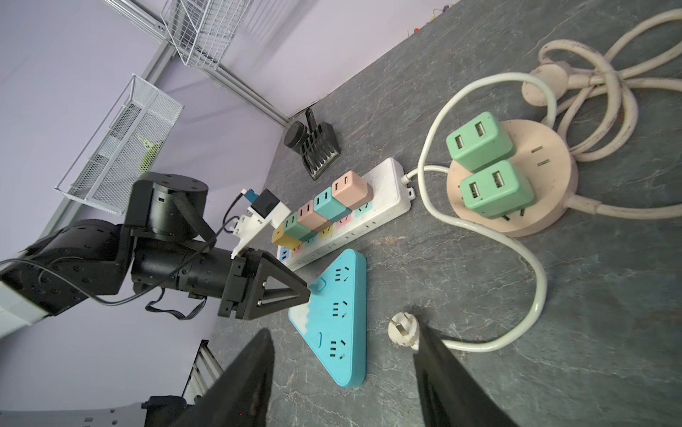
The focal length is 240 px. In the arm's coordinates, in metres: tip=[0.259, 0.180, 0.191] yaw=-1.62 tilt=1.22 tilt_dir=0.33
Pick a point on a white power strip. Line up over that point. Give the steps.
White power strip: pixel (388, 185)
Going straight down, the gripper lands at: (495, 366)
Offset right in the image: about -0.061 m
Offset up in the image: about 0.198 m
Image right, in the arm's axes = (cos(yaw), sin(yaw)) = (cos(-1.62), sin(-1.62)) = (-0.049, -0.999)
Image up, in the arm's axes = (-sin(yaw), cos(yaw)) = (0.999, -0.049)
Move = offset right * image right + offset up * image up = -0.061 * (-0.049, -0.999) + 0.198 * (0.999, -0.049) = (0.201, 0.051) m
Goal = tip + move = (0.259, 0.180) + (0.201, 0.051) = (0.460, 0.231) m
Length of the move = sqrt(0.201^2 + 0.051^2) = 0.207 m
Lined up already (within 0.02 m)? 0.207 >= 0.02, so no
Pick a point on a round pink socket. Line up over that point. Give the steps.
Round pink socket: pixel (545, 154)
Going straight down, the gripper lands at: (495, 366)
Offset right in the image: about 0.095 m
Offset up in the image: about 0.137 m
Image right, in the arm's axes = (cos(yaw), sin(yaw)) = (cos(-1.62), sin(-1.62)) = (-0.049, -0.999)
Image up, in the arm's axes = (-sin(yaw), cos(yaw)) = (0.999, -0.049)
Move = offset right * image right + offset up * image up = 0.095 * (-0.049, -0.999) + 0.137 * (0.999, -0.049) = (0.132, -0.102) m
Goal = tip + move = (0.259, 0.180) + (0.132, -0.102) = (0.391, 0.078) m
Length of the move = sqrt(0.132^2 + (-0.102)^2) = 0.167 m
Lined up already (within 0.02 m)? 0.167 >= 0.02, so no
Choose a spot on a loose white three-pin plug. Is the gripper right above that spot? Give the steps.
Loose white three-pin plug: pixel (403, 329)
Going straight down, the gripper lands at: (495, 366)
Offset right in the image: about -0.065 m
Offset up in the image: about 0.030 m
Image right, in the arm's axes = (cos(yaw), sin(yaw)) = (cos(-1.62), sin(-1.62)) = (-0.049, -0.999)
Image up, in the arm's axes = (-sin(yaw), cos(yaw)) = (0.999, -0.049)
Move = offset right * image right + offset up * image up = -0.065 * (-0.049, -0.999) + 0.030 * (0.999, -0.049) = (0.033, 0.063) m
Goal = tip + move = (0.259, 0.180) + (0.033, 0.063) = (0.292, 0.243) m
Length of the move = sqrt(0.033^2 + 0.063^2) = 0.071 m
Lined up (within 0.02 m)? 0.071 >= 0.02, so no
